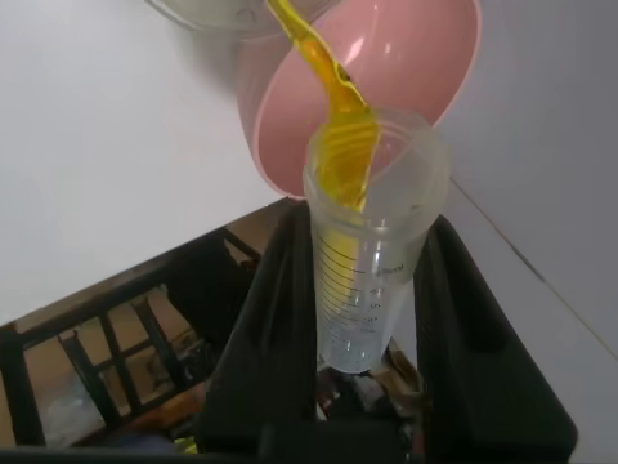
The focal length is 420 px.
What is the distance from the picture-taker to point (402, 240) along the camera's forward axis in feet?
0.338

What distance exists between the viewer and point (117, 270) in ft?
1.157

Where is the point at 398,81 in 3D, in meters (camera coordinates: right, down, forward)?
(0.062, -0.104, 0.289)

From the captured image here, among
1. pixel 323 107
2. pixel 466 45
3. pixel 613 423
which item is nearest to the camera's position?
pixel 466 45

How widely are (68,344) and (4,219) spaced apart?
2.301 ft

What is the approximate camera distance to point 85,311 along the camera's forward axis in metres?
0.858

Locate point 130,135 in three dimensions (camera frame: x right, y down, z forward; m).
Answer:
(-0.108, -0.058, 0.259)

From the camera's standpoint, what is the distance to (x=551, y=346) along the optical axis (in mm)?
394

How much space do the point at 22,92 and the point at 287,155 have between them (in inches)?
5.63

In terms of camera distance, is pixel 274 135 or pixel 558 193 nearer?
pixel 274 135

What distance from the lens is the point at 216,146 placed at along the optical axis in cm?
30.4

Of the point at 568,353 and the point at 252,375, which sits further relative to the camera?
the point at 568,353

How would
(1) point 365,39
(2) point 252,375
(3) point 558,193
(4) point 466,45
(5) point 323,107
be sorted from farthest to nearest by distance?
1. (3) point 558,193
2. (5) point 323,107
3. (1) point 365,39
4. (4) point 466,45
5. (2) point 252,375

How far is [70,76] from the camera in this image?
0.702ft

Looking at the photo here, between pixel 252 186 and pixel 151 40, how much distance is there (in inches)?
6.22

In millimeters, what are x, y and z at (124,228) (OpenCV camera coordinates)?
(-138, -2, 320)

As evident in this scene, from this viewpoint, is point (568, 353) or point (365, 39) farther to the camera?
point (568, 353)

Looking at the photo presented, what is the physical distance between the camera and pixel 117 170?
0.900 ft

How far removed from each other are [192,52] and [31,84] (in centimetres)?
8.1

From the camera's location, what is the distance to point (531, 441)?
0.062 metres

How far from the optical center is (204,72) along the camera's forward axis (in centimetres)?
25.2

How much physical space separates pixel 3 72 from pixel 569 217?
0.371m

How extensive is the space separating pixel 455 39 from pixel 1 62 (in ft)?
0.778
